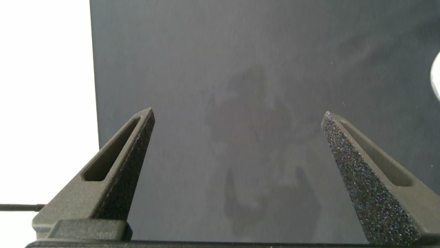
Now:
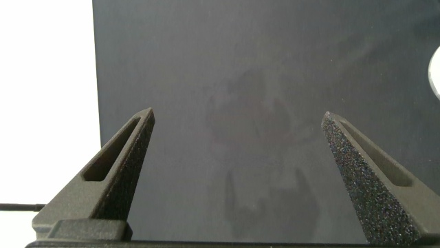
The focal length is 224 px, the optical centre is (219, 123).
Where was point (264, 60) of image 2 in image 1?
[266, 60]
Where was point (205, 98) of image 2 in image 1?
[207, 97]
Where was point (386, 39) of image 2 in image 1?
[388, 41]
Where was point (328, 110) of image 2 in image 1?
[328, 110]
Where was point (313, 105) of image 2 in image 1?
[314, 105]
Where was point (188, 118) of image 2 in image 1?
[189, 117]
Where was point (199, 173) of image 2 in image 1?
[199, 171]
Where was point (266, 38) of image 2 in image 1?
[268, 38]
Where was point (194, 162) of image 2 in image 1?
[194, 161]
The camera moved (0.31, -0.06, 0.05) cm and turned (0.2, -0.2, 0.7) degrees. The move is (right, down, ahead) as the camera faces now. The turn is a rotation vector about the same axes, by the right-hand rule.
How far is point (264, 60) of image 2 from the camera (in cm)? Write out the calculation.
Match in image 1: (266, 60)
Lens distortion: small
With the camera's turn undone = (266, 60) rotated by (-0.2, 0.2, -0.7) degrees = (266, 60)
Disparity in x = 266 - 264 = 2 px, too small to triangulate
Depth by eye: about 37.3 cm
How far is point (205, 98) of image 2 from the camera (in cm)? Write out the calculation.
Match in image 1: (207, 97)
Lens distortion: small
With the camera's turn undone = (207, 97) rotated by (-0.2, 0.2, -0.7) degrees = (207, 98)
Disparity in x = 207 - 205 = 2 px, too small to triangulate
Depth by eye: about 37.9 cm
